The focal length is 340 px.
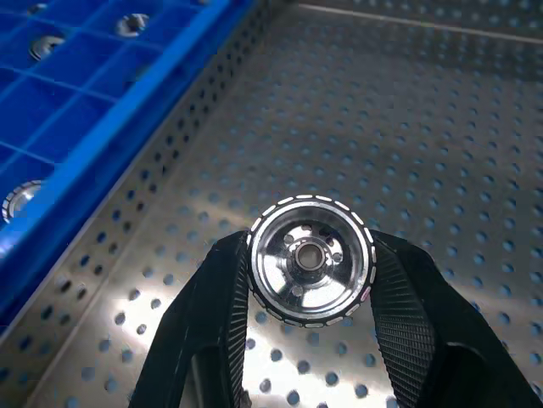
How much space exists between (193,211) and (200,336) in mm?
183

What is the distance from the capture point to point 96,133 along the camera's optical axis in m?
0.19

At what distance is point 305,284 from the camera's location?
0.09 m

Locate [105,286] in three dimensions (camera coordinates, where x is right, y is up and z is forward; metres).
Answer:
(-0.104, -0.052, 0.216)

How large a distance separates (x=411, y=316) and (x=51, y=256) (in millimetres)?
183

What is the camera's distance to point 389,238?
0.286 ft

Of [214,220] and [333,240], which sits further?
[214,220]

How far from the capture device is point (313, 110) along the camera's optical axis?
278mm

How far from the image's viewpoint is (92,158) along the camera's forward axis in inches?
7.19

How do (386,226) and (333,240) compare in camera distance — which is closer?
(333,240)

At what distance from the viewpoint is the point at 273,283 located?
0.09 metres

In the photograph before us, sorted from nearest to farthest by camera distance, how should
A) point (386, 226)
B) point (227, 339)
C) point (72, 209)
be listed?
point (227, 339) → point (72, 209) → point (386, 226)

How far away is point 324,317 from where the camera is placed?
0.09m

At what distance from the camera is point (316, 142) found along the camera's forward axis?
0.860 ft

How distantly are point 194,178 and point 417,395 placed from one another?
0.698ft

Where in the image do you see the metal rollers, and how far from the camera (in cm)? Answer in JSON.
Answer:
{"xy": [309, 259], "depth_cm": 9.3}

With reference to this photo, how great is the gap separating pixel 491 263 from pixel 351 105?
0.15m

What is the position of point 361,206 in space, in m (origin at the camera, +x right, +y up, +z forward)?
(0.065, 0.000, 0.233)
